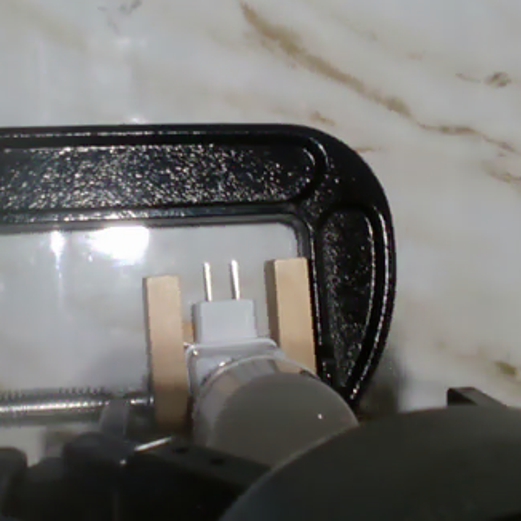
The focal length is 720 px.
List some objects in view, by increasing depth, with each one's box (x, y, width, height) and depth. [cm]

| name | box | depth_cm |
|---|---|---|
| wooden strip | [144, 276, 46, 156] | 31.0 |
| wooden strip | [265, 257, 51, 115] | 31.3 |

